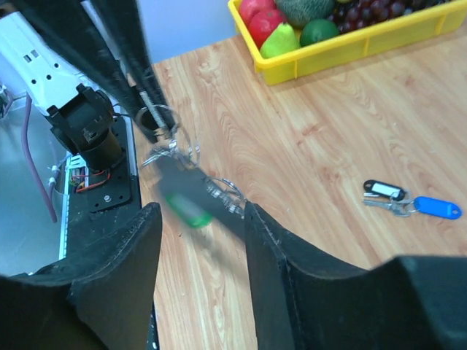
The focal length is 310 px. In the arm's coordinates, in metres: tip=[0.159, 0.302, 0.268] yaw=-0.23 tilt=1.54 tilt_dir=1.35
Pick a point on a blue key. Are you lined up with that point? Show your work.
Blue key: pixel (439, 208)
Spot straight below the gripper: (245, 327)
Offset right in the picture ≈ 0.240 m
Offset up in the picture ≈ 0.118 m
Picture right, in the arm's axes = (cos(yaw), sin(yaw)) = (cos(-0.23), sin(-0.23)) = (0.974, -0.228)
Picture up, in the arm's axes = (-sin(yaw), cos(yaw)) = (0.228, 0.974)
Move = offset right × picture right + offset up × picture up = 0.240 × (0.974, -0.228) + 0.118 × (0.228, 0.974) = (0.261, 0.060) m
Target = tip + move = (0.159, 0.302) + (0.261, 0.060) = (0.420, 0.362) m
Distance to move = √(0.261² + 0.060²) = 0.268 m
Lined up (within 0.02 m)? 0.268 ≥ 0.02, so no
